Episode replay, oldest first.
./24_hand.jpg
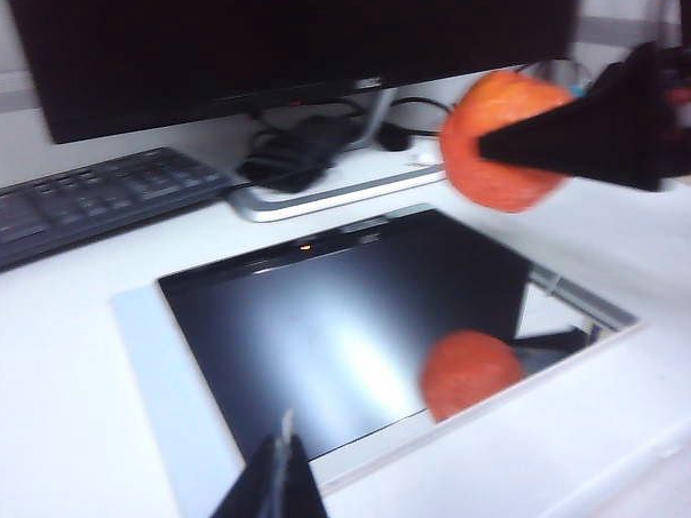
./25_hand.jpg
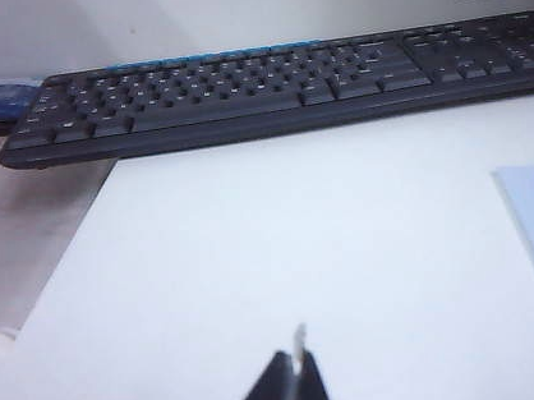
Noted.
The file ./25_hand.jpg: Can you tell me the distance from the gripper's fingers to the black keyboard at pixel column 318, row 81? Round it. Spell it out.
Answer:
Thirty-four centimetres
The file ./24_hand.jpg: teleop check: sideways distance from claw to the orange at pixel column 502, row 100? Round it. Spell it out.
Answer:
Nine centimetres to the right
